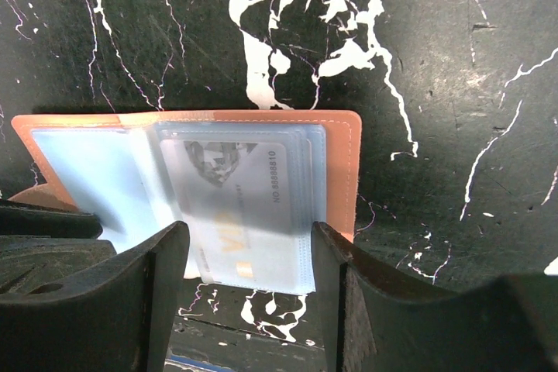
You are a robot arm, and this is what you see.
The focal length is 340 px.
The distance from the fingertips to the pale credit card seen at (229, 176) is 1 in.
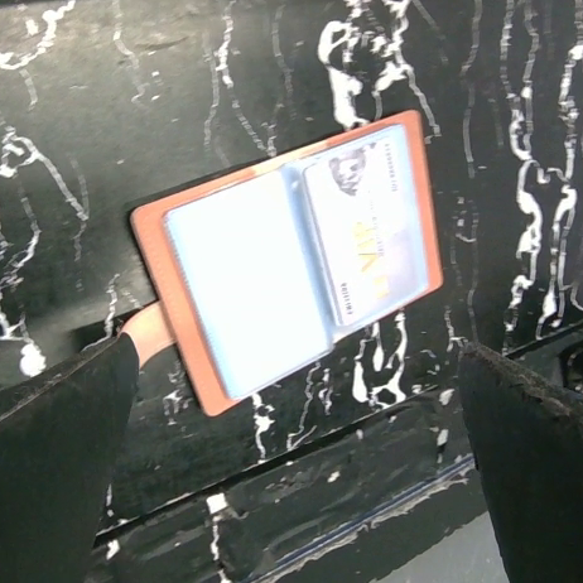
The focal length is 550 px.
The distance from the fingertips to the whitish credit card is 6 in.
